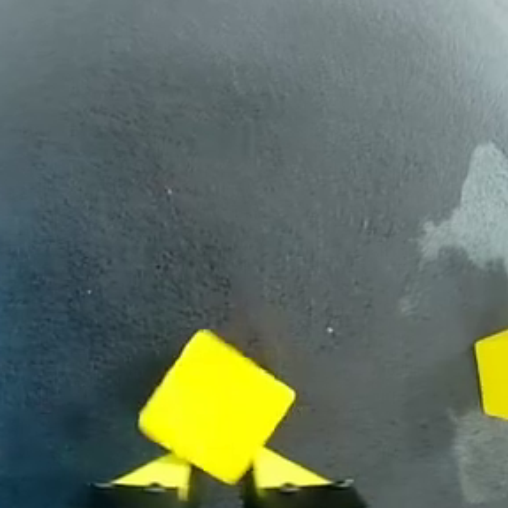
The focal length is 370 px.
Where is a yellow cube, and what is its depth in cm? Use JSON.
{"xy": [218, 402], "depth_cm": 10.1}
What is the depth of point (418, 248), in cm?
12.4
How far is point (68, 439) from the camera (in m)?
0.119
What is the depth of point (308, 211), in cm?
12.6
